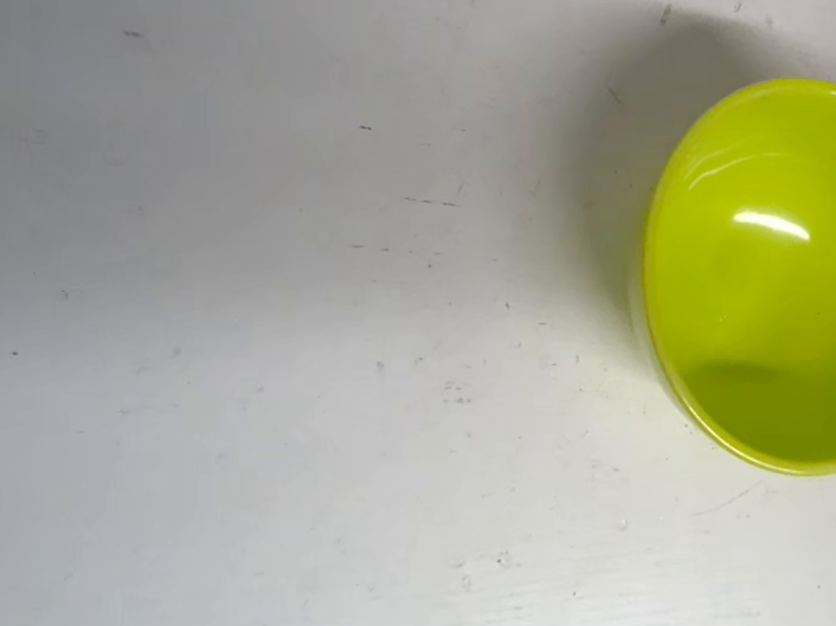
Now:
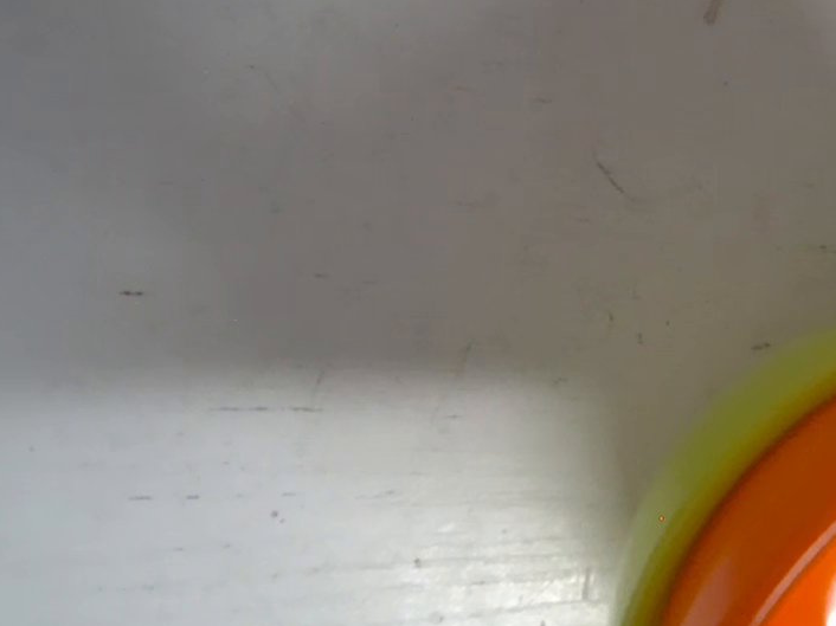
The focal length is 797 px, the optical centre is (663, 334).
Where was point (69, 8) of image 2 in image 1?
out of view
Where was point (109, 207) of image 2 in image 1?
[362, 82]
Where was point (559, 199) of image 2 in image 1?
[590, 104]
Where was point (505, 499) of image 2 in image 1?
[558, 273]
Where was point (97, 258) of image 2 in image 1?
[352, 108]
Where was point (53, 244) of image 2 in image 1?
[331, 97]
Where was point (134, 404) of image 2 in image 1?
[361, 190]
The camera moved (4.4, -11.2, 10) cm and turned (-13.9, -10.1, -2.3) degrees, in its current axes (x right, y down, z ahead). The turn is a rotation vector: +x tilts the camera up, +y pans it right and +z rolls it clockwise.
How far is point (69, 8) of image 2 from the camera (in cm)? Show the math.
Same point in image 1: out of view, so can't triangulate
Depth by eye ≈ 12.0 cm
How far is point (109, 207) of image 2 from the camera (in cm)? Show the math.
Same point in image 1: (362, 82)
Lens distortion: small, but non-square pixels can throw off triangulation
Depth by eye ≈ 12.7 cm
